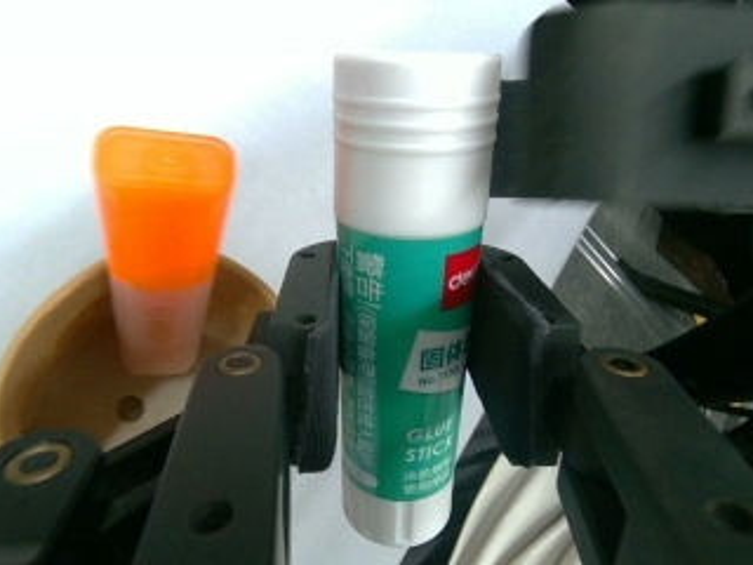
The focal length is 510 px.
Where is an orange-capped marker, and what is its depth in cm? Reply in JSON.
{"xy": [163, 173], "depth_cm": 9.1}
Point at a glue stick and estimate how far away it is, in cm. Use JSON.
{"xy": [412, 100], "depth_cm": 6.5}
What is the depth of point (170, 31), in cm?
24.0
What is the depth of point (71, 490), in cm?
5.4
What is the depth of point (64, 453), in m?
0.060
